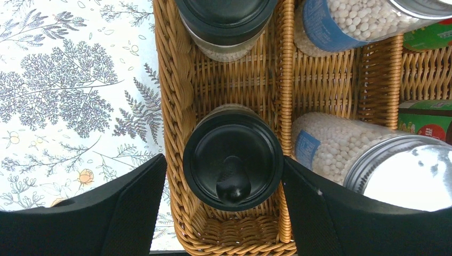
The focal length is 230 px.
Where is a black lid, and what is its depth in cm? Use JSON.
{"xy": [233, 153], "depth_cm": 12.4}
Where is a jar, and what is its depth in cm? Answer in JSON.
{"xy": [342, 24], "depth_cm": 13.5}
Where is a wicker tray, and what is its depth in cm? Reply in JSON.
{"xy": [288, 84], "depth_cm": 18.4}
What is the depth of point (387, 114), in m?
0.19
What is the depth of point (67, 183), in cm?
27.4
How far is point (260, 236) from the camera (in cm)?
22.6
